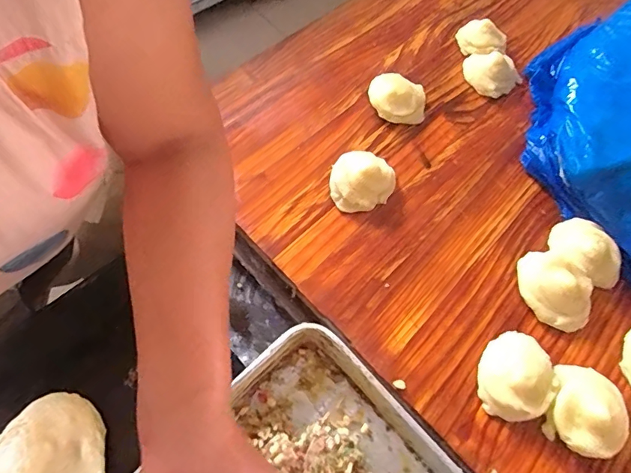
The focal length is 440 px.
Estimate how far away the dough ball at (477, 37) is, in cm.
69.3
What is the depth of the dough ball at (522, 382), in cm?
45.1
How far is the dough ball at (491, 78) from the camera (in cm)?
65.9
